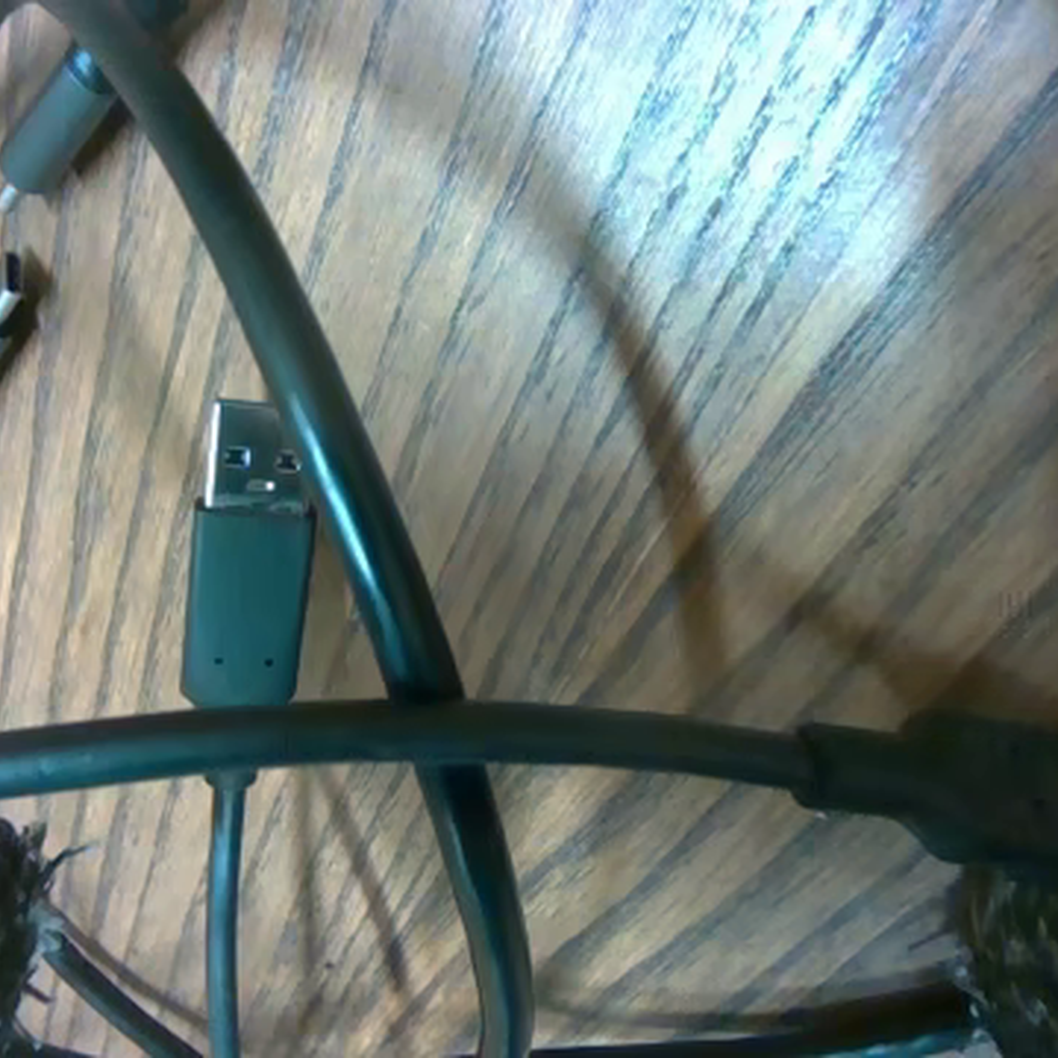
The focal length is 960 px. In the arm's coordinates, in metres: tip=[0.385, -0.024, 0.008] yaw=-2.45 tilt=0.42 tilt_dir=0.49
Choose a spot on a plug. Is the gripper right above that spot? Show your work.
Plug: pixel (254, 515)
Spot straight below the gripper: (601, 754)
Error right in the image ≈ -0.043 m
Error up in the image ≈ 0.026 m
Image right, in the arm's axes = (cos(yaw), sin(yaw)) = (cos(-2.45), sin(-2.45)) = (-0.770, -0.638)
Image up, in the arm's axes = (-sin(yaw), cos(yaw)) = (0.638, -0.770)
Move = error right × image right + error up × image up = -0.043 × (-0.770, -0.638) + 0.026 × (0.638, -0.770) = (0.050, 0.007) m
Goal = tip + move = (0.385, -0.024) + (0.050, 0.007) = (0.435, -0.017) m
Distance to move = √(0.050² + 0.007²) = 0.050 m
Lined up (within 0.02 m)? 0.050 ≥ 0.02, so no
